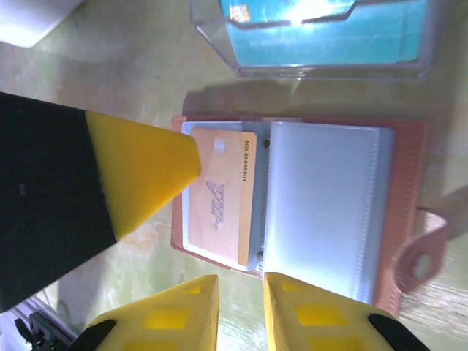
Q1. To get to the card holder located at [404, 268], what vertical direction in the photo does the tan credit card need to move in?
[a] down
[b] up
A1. a

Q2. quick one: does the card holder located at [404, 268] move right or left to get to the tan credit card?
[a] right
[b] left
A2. b

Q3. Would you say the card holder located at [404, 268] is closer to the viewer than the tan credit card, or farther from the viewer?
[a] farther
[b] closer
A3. b

